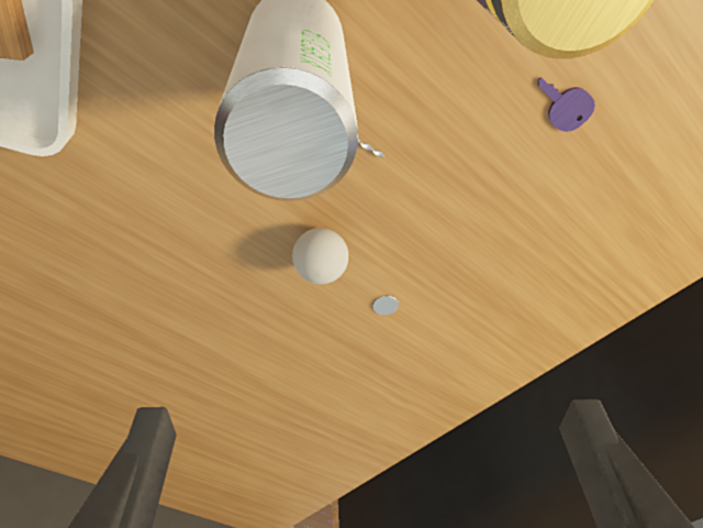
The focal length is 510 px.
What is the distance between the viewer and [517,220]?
38.1 cm

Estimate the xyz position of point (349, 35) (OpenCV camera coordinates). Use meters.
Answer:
(-0.001, -0.130, 0.293)

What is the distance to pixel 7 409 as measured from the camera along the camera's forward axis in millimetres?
486

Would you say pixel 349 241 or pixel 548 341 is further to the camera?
pixel 548 341

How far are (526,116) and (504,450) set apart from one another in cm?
46.8

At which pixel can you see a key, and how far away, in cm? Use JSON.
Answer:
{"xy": [568, 106], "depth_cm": 32.4}

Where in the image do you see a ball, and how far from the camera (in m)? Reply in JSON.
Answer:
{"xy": [320, 255], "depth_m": 0.347}

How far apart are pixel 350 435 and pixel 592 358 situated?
0.310 meters

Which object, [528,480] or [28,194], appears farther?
[528,480]

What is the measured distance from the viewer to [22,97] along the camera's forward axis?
0.988ft

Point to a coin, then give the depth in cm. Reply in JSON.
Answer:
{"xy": [386, 305], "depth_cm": 42.6}

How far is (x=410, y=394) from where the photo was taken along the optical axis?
19.97 inches

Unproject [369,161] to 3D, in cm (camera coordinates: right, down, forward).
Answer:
(1.2, -6.9, 34.4)

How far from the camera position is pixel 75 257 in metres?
0.380

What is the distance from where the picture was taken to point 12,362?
0.446 m

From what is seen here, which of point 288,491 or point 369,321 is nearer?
point 369,321

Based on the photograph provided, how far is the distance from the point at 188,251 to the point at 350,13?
0.201m

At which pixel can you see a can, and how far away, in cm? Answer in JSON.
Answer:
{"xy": [289, 103], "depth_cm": 17.9}

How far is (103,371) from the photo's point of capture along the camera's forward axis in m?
0.460

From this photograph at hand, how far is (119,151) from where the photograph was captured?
1.079ft

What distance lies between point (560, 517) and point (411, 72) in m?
0.499
